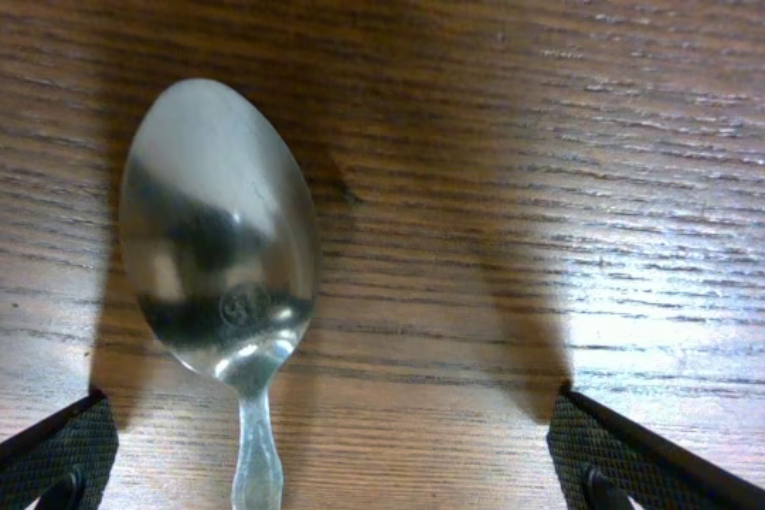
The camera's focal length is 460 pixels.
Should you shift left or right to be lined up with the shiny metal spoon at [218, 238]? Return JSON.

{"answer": "left"}

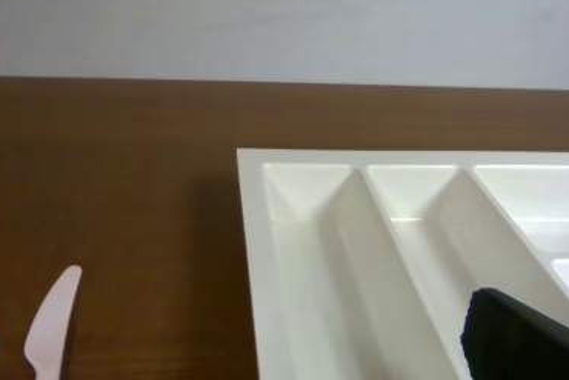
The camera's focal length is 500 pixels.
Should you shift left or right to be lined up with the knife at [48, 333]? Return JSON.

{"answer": "left"}

